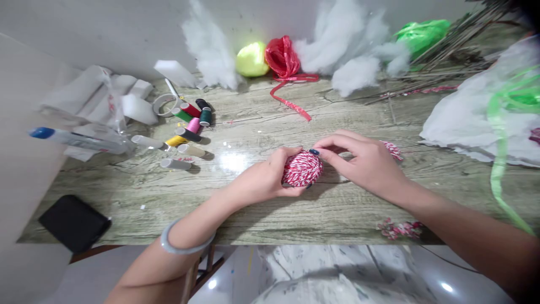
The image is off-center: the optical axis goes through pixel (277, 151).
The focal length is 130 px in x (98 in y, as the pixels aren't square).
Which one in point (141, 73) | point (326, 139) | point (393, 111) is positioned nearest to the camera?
point (326, 139)

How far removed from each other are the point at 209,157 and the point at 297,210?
0.753 ft

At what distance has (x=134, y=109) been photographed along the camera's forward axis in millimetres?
327

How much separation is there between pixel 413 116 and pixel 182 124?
53.2 cm

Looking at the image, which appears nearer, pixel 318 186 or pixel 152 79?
pixel 318 186

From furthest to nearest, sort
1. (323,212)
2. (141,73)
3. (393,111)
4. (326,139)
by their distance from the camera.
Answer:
(141,73) > (393,111) > (323,212) > (326,139)

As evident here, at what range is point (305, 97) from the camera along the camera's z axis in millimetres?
328

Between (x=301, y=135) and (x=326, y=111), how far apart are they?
0.10 m

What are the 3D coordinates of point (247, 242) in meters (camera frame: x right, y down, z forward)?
(-0.050, 0.204, 0.224)

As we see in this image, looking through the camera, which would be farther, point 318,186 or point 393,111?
point 393,111

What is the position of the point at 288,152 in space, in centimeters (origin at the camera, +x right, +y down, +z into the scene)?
(1.6, 0.2, 18.7)

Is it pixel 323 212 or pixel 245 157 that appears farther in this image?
pixel 245 157

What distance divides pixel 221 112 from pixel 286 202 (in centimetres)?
32.1

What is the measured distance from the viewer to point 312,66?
1.040 feet

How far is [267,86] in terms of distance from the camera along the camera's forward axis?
35.8 centimetres

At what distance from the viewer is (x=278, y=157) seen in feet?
0.60

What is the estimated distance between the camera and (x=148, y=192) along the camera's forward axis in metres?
0.29

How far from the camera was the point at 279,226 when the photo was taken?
0.23 m

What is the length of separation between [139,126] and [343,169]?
51.6cm

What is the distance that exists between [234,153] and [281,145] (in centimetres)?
10.8

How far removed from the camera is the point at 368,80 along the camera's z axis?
9.67 inches

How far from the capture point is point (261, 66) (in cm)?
33.0

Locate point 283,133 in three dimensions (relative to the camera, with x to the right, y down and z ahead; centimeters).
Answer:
(1.3, -5.1, 29.6)
